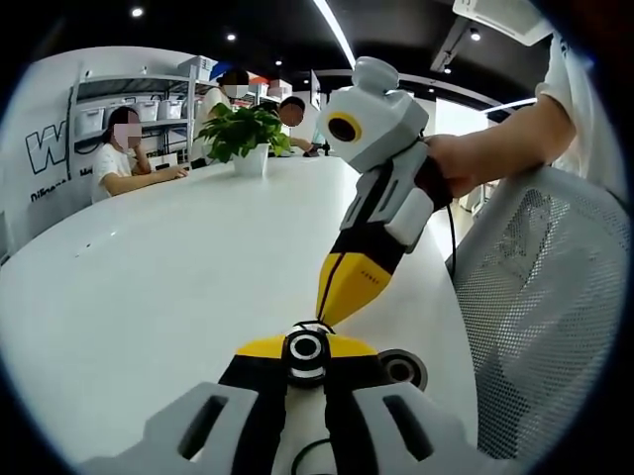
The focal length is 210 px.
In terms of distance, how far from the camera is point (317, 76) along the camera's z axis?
4339mm

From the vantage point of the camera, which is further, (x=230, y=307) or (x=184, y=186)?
(x=184, y=186)

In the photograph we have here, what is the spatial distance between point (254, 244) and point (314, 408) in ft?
0.71

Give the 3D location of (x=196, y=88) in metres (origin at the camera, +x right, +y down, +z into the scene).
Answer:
(-1.569, -2.064, 1.938)

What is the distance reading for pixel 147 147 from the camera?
1.87 m

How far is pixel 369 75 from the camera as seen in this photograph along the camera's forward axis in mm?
111

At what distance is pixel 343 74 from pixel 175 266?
5672 mm

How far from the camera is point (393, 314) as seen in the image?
6.69 inches

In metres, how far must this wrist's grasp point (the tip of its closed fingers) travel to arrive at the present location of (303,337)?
0.009

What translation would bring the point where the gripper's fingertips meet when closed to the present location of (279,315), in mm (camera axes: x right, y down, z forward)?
(-31, 4, 51)

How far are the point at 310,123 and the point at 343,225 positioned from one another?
5640 mm

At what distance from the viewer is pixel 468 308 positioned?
0.18 meters

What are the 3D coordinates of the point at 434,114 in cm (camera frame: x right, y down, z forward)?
(328.9, -342.8, 418.2)

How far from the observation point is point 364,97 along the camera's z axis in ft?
0.38

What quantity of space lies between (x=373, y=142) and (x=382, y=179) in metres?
0.03

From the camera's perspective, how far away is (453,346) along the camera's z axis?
0.13 m

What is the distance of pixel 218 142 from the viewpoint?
0.67m

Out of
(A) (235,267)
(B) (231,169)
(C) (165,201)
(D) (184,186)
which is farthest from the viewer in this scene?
(B) (231,169)

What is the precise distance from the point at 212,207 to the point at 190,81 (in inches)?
97.17

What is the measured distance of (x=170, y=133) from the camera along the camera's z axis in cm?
205.5

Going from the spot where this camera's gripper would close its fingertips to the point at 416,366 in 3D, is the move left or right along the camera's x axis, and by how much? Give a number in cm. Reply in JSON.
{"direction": "right", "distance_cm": 6.1}

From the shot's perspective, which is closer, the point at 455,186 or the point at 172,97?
the point at 455,186

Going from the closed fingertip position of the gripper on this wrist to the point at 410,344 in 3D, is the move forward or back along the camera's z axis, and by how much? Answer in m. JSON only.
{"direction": "forward", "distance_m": 0.022}

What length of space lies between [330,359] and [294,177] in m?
0.71

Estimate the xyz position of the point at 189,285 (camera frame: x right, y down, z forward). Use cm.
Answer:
(-12.8, 4.6, 18.8)

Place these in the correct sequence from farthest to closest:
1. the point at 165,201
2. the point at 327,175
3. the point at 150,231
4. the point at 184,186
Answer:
the point at 327,175 → the point at 184,186 → the point at 165,201 → the point at 150,231

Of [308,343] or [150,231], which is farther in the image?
[150,231]
